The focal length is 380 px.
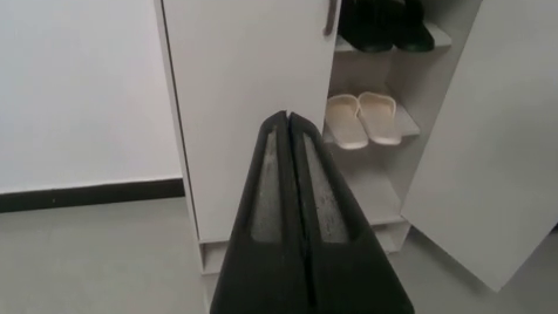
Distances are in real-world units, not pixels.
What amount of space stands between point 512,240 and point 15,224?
117.5 cm

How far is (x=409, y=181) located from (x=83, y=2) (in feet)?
2.571

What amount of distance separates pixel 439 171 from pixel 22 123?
3.044 feet

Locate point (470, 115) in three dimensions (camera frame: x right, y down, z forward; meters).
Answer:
(0.331, -0.073, 0.681)

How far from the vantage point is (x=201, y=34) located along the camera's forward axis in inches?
19.97

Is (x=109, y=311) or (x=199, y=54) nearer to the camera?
(x=199, y=54)

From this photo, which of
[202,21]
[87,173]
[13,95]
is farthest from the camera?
[87,173]

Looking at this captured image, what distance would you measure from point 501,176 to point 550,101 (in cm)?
15.8

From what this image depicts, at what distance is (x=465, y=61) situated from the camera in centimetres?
64.6

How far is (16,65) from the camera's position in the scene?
76.8cm

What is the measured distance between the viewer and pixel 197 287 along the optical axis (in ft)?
3.047

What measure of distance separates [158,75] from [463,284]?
89.0cm

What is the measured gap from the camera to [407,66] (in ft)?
2.838

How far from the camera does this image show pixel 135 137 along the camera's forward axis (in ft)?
3.128

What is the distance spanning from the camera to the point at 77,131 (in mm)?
909

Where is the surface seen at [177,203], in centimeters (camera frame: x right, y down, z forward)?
(-29.1, 13.2, 109.2)

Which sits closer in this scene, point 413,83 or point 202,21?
point 202,21

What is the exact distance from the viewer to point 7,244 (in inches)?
38.29

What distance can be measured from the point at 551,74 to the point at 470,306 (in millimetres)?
614

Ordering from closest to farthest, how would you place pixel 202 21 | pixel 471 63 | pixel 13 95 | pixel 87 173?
pixel 202 21, pixel 471 63, pixel 13 95, pixel 87 173

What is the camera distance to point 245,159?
0.685 meters

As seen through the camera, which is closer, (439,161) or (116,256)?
(439,161)

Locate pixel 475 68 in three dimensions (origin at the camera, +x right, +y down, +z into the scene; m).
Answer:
(0.320, -0.145, 0.640)
